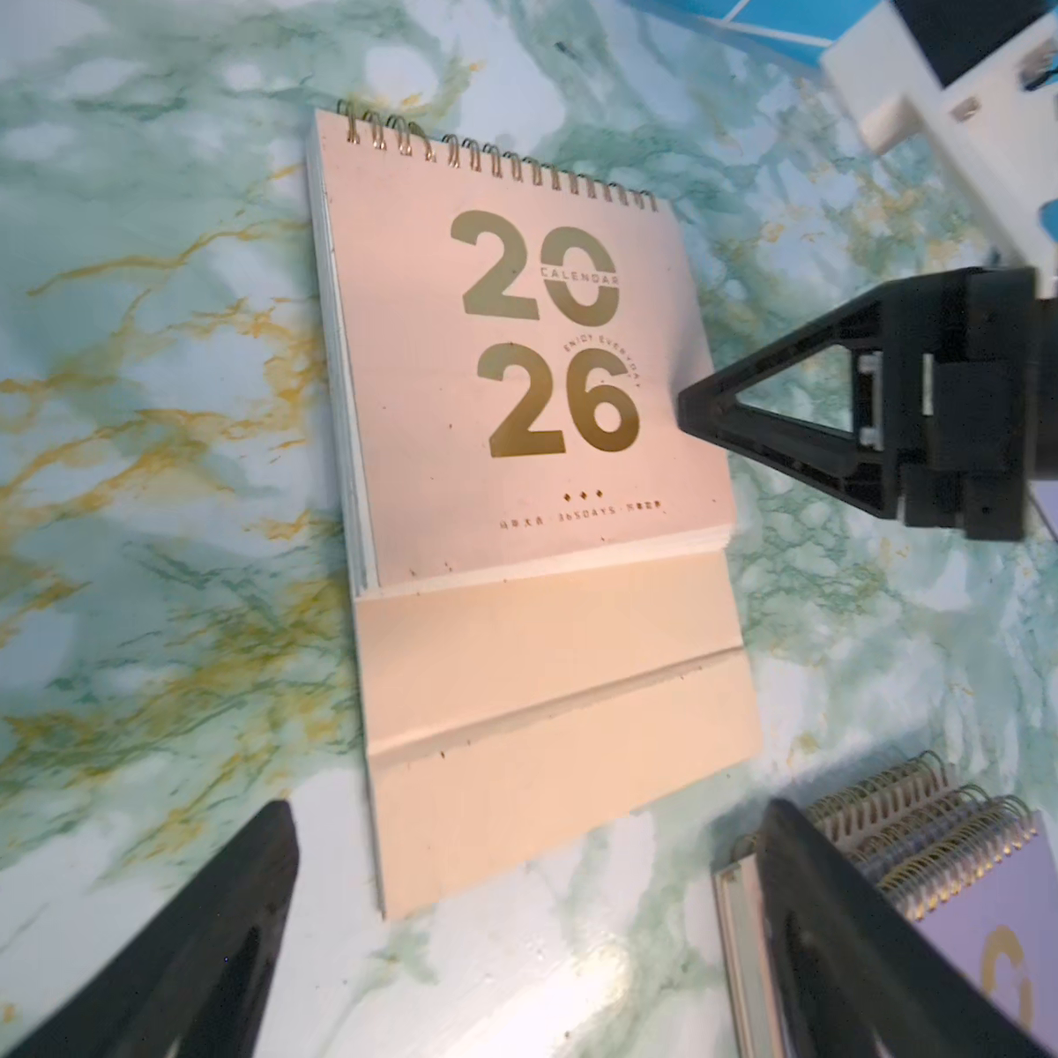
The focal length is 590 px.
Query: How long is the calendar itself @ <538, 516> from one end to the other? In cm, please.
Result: 22.6 cm.
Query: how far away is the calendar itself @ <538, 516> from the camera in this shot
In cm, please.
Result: 19.4 cm.
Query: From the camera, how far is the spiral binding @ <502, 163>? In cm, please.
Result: 22.0 cm.
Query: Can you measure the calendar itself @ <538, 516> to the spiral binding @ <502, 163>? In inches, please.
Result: 4.9 in.
